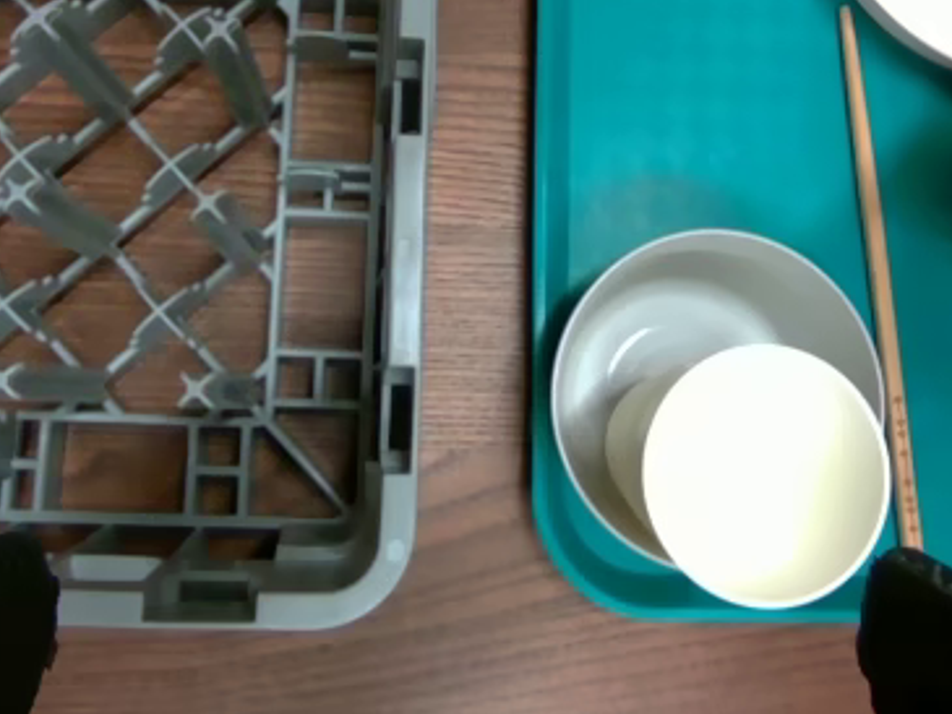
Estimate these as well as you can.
Q1. For someone standing behind the camera and looking the same way, is the white cup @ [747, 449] to their right or left?
A1. Right.

Q2. If the robot shifts sideways to the camera's left, does it go away from or toward the white cup?
A2. Away from.

